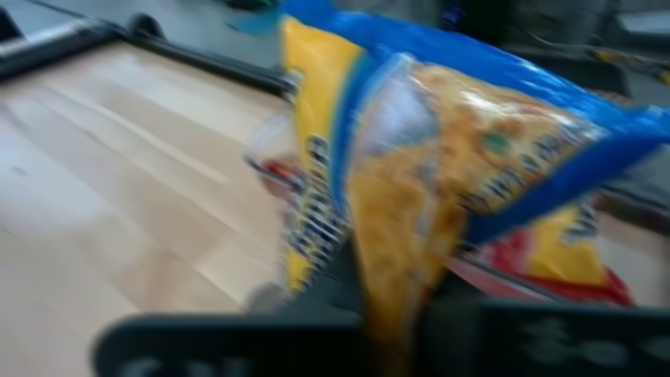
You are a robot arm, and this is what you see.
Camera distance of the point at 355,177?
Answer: It's about 8.4 cm away.
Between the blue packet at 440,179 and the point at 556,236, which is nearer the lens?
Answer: It looks like the blue packet at 440,179 is nearer.
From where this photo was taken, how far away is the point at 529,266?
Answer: The point at 529,266 sits about 16.4 cm away.
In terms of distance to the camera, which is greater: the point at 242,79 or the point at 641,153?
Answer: The point at 242,79, it's more distant.
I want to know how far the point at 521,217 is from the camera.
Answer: Maybe 7.2 cm.
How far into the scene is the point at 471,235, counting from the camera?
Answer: It's 7.8 cm away.
